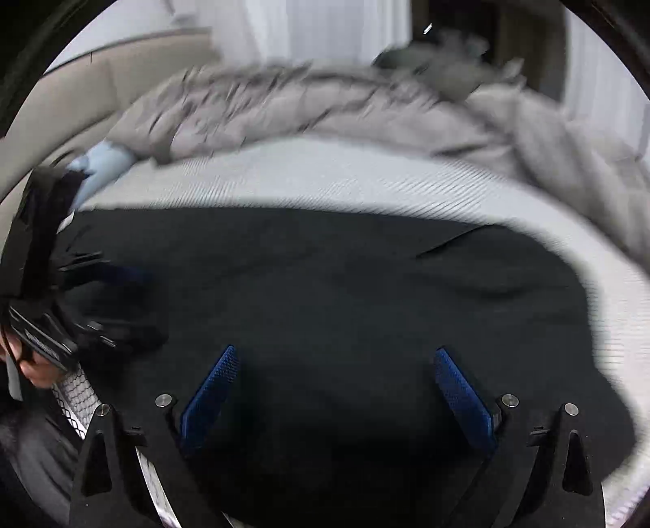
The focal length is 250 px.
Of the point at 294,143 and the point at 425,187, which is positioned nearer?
the point at 425,187

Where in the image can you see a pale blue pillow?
(102, 163)

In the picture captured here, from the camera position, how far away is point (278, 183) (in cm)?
35.3

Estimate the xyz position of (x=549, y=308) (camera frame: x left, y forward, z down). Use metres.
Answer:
(-0.179, 0.151, 0.024)

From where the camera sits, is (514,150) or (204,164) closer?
(514,150)

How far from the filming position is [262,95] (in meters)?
0.580

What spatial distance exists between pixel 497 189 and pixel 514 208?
0.064 m

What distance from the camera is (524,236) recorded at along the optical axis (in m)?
0.213

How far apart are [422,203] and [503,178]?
0.259 metres

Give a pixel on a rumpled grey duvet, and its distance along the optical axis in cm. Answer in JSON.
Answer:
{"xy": [325, 106], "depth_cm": 54.0}

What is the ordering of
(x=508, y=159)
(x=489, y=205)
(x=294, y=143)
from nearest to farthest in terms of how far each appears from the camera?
(x=489, y=205), (x=508, y=159), (x=294, y=143)

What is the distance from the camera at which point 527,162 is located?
1.143 ft

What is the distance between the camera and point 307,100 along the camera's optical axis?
53.8cm

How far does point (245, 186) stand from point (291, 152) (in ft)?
0.547

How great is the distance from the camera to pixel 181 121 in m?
0.558

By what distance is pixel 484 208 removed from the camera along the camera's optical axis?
28.7 cm

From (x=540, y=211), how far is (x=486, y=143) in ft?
0.672

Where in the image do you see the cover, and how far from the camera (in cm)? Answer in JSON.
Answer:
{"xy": [309, 175], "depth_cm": 36.9}

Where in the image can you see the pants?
[333, 293]

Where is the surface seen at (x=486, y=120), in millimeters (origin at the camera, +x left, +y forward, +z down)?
(-330, 390, -347)

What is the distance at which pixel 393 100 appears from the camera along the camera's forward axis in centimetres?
48.2
